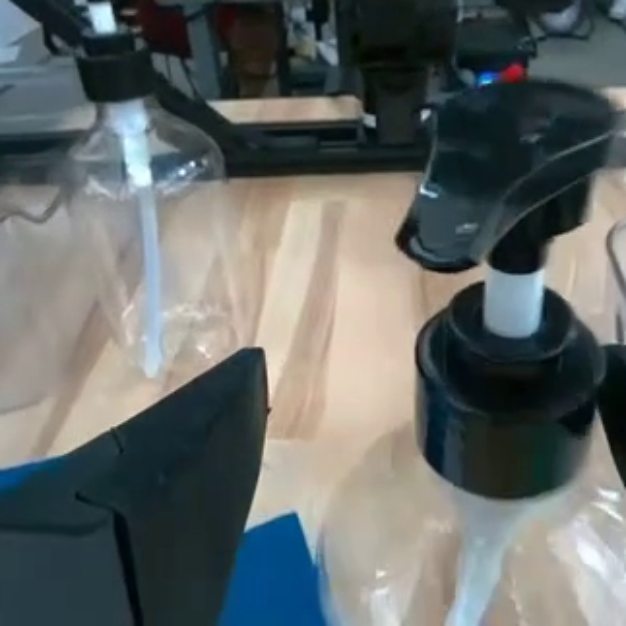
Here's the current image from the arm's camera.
### Relative to my fingertips, how far to the side is the bottle at (500,489)? No need to be exact.
right 7 millimetres

### From the gripper's perspective, how far above or below its aim is the bottle at (500,489)? No need to be exact.
down 10 millimetres

